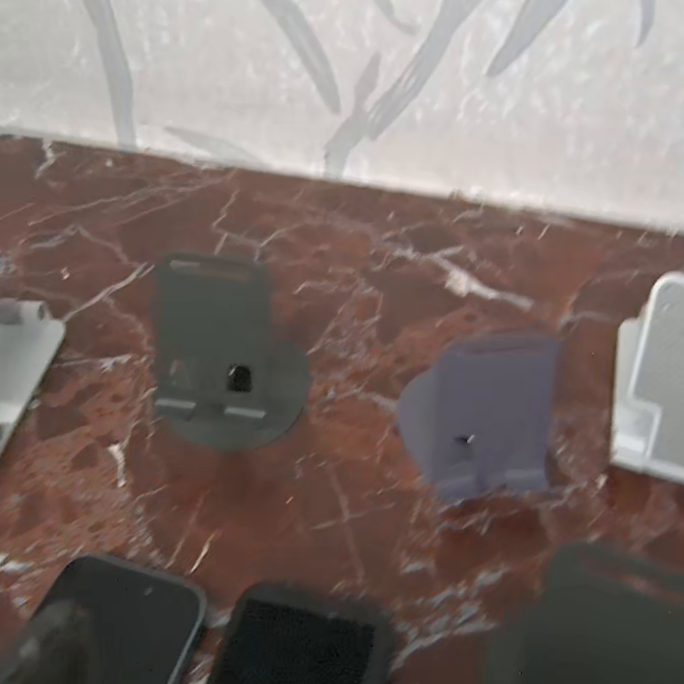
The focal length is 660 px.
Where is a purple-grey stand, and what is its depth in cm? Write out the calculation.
Location: (474, 411)
Endpoints: (478, 337), (478, 495)
Apparent size = 495 - 337 = 158 px
True size ≈ 8.3 cm
Distance from the camera = focal length × true size / apparent size = 660 × 8.3 / 158 = 34.7 cm
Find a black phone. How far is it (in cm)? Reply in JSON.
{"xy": [144, 608], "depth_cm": 28.7}
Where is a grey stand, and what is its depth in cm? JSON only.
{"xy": [229, 374], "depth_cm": 34.0}
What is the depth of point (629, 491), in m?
0.351
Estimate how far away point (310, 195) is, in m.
0.548
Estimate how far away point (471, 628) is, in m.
0.296
